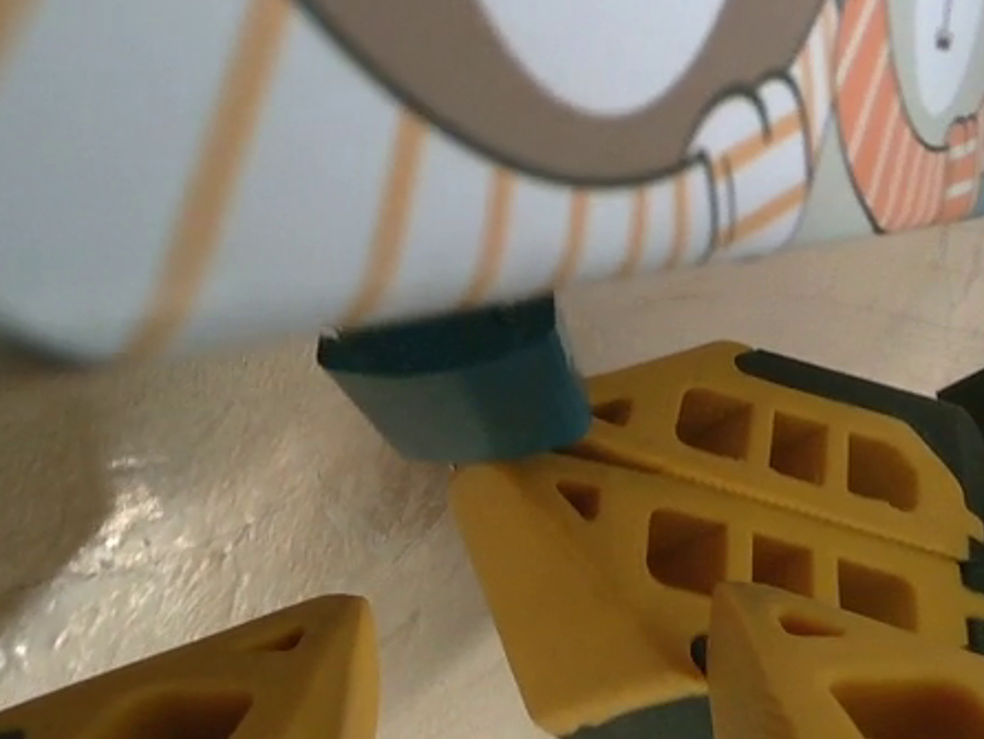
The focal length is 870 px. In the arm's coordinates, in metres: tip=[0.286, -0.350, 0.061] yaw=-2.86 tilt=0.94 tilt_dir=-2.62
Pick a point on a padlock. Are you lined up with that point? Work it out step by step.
Padlock: at (460, 373)
Where the gripper would land, going straight down: (284, 514)
Gap right in the image ≈ -0.003 m
Gap up in the image ≈ 0.029 m
Image right, in the arm's axes = (cos(yaw), sin(yaw)) = (cos(-2.86), sin(-2.86)) = (-0.961, -0.278)
Image up, in the arm's axes = (-sin(yaw), cos(yaw)) = (0.278, -0.961)
Move = gap right × image right + gap up × image up = -0.003 × (-0.961, -0.278) + 0.029 × (0.278, -0.961) = (0.011, -0.027) m
New position = tip + move = (0.286, -0.350) + (0.011, -0.027) = (0.297, -0.377) m
Length of the move = √(0.011² + (-0.027)²) = 0.029 m
Lined up (within 0.02 m)? 0.029 ≥ 0.02, so no
